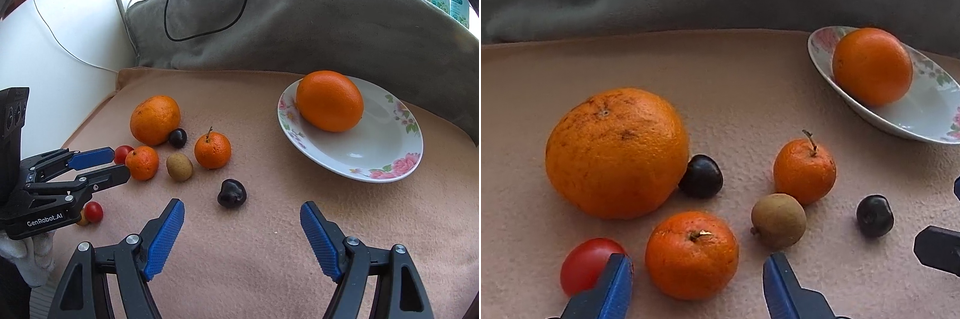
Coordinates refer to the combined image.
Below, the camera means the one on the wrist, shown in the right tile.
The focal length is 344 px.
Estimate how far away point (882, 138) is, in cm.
24.6
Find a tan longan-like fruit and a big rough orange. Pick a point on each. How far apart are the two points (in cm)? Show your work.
Tan longan-like fruit: pixel (778, 221), depth ≈ 16.2 cm
Big rough orange: pixel (616, 153), depth ≈ 14.6 cm
Gap in the image plane ≈ 8.1 cm
Depth gap = 16.2 − 14.6 = 1.6 cm
Straight-line distance = √(gap in the image plane² + depth gap²) = √(8.1² + 1.6²) = 8.3 cm
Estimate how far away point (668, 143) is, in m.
0.157
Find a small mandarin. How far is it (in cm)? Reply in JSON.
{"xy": [692, 255], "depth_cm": 13.5}
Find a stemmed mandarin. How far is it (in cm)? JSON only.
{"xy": [804, 168], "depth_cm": 17.9}
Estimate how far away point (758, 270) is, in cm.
16.5
